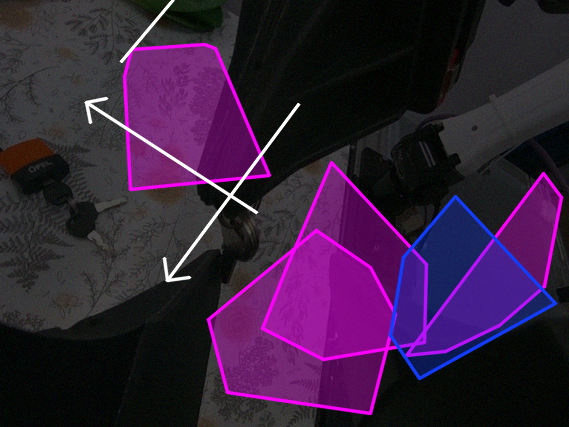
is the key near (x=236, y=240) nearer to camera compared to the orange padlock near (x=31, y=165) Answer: yes
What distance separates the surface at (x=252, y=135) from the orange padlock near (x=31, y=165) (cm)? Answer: Around 31.2 centimetres, point to point.
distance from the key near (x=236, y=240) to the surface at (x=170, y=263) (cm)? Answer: ~25.8 centimetres
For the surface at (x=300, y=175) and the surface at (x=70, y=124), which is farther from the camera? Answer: Looks like the surface at (x=300, y=175).
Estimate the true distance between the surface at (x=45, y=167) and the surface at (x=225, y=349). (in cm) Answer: 24.3 centimetres or so.
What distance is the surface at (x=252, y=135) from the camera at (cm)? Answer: The depth is 9.5 centimetres.
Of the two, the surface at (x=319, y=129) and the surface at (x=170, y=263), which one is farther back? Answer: The surface at (x=170, y=263) is more distant.
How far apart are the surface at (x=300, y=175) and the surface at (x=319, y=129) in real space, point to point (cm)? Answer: Looks like 38.4 centimetres.
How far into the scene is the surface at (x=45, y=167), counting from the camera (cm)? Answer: The surface at (x=45, y=167) sits about 32.0 centimetres away.
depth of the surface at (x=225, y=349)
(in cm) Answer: Somewhere near 34.8 centimetres.
